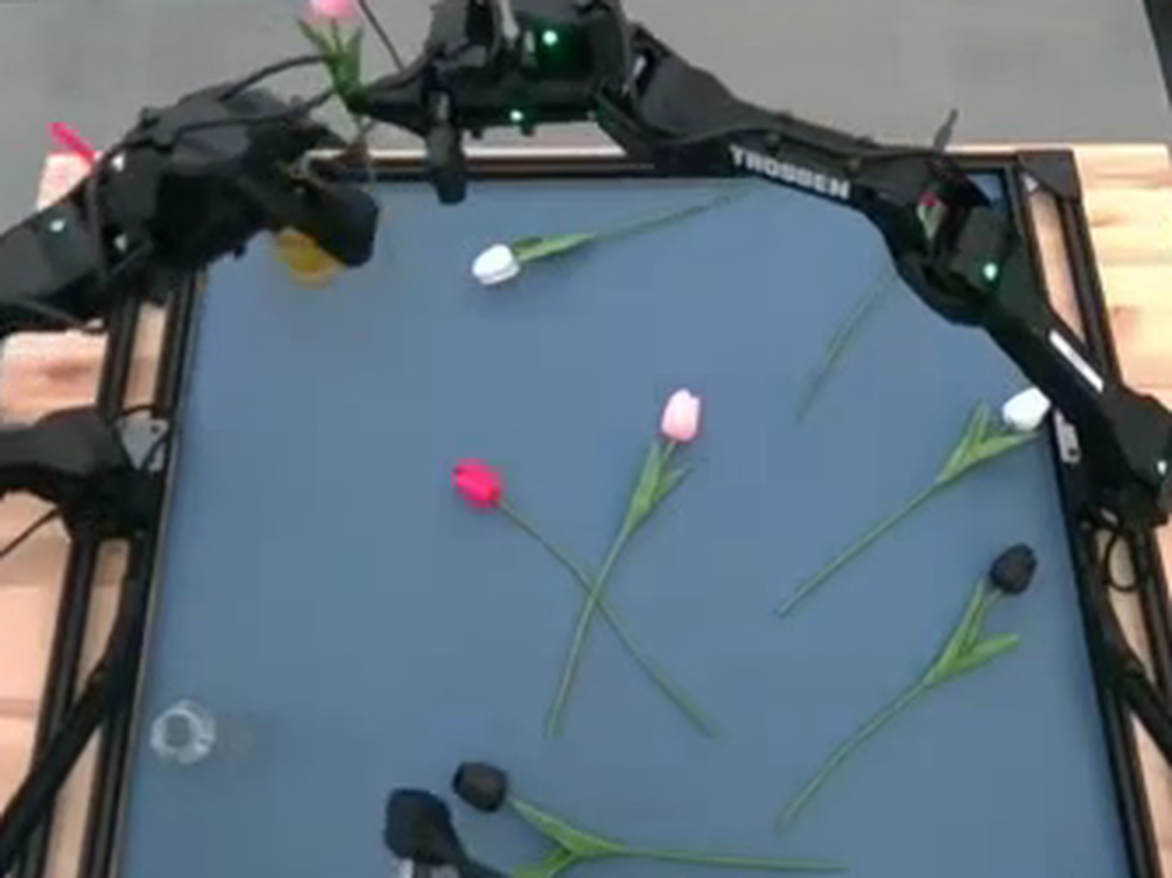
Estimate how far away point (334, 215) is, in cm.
81.5
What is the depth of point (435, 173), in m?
0.812
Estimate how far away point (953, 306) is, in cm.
81.3
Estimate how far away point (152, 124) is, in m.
0.713
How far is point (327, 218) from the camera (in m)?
0.822
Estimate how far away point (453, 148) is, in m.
0.808
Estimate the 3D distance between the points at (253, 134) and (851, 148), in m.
0.423
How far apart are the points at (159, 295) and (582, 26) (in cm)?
35.1
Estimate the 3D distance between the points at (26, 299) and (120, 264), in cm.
6.0
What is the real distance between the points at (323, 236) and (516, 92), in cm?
18.0
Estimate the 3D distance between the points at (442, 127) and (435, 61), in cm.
8.1
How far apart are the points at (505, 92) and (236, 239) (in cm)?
22.6
